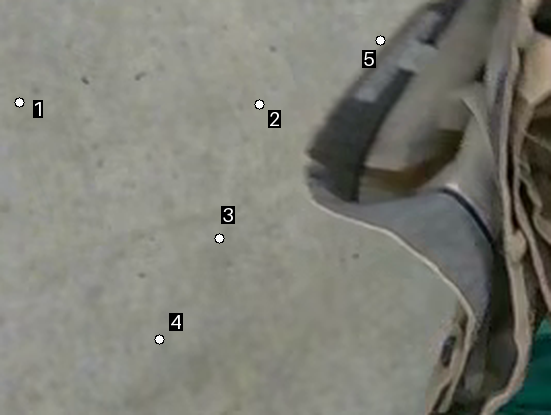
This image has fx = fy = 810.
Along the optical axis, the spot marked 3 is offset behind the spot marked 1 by 0.12 meters.
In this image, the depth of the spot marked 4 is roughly 0.79 meters.
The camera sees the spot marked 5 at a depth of 1.05 meters.
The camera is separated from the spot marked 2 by 0.90 meters.
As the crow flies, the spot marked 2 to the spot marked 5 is 0.24 meters.
